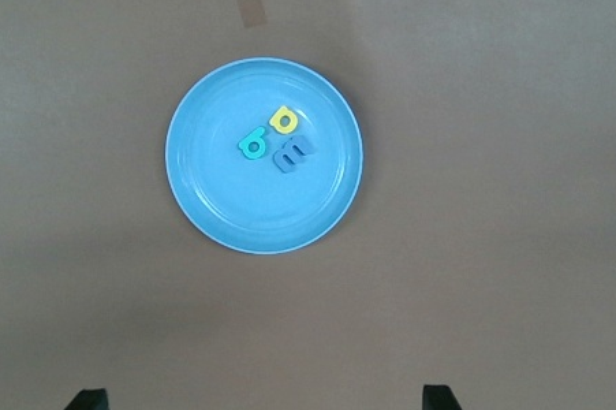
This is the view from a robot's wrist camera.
Measure the width of the blue plate from the image. I'd put it at 20.0 cm.
What's the z-distance of the blue plate from the camera? Close to 55.6 cm.
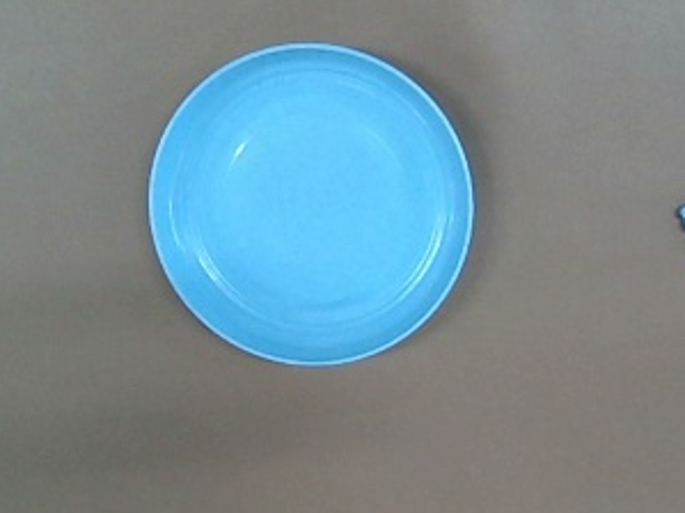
What's the z-distance of the blue plate from the camera? Close to 56.1 cm.
